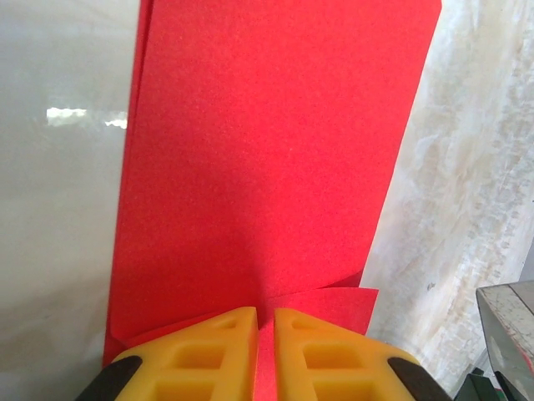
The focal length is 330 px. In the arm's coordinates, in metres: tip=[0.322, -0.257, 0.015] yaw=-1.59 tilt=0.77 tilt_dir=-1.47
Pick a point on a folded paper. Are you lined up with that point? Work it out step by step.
Folded paper: at (267, 167)
Spot straight below the gripper: (260, 320)
Offset right in the picture ≈ 0.002 m
Offset up in the picture ≈ 0.044 m
Picture right, in the arm's axes = (cos(yaw), sin(yaw)) = (cos(-1.59), sin(-1.59)) = (-0.019, -1.000)
Picture up, in the arm's axes = (-sin(yaw), cos(yaw)) = (1.000, -0.019)
Move = offset right × picture right + offset up × picture up = 0.002 × (-0.019, -1.000) + 0.044 × (1.000, -0.019) = (0.044, -0.003) m
Goal = tip + move = (0.322, -0.257) + (0.044, -0.003) = (0.366, -0.260) m
Distance to move = √(0.044² + (-0.003)²) = 0.044 m
Lined up (within 0.02 m)? 0.044 ≥ 0.02, so no
